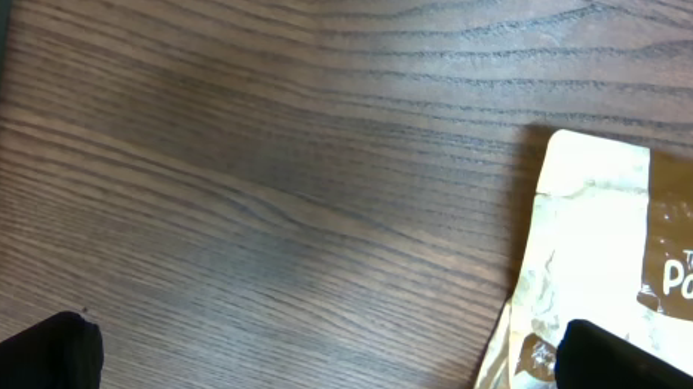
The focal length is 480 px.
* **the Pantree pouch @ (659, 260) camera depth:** 19.1 cm
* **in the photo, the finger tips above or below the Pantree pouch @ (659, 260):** below
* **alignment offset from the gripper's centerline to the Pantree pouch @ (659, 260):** right by 13.4 cm; down by 4.4 cm
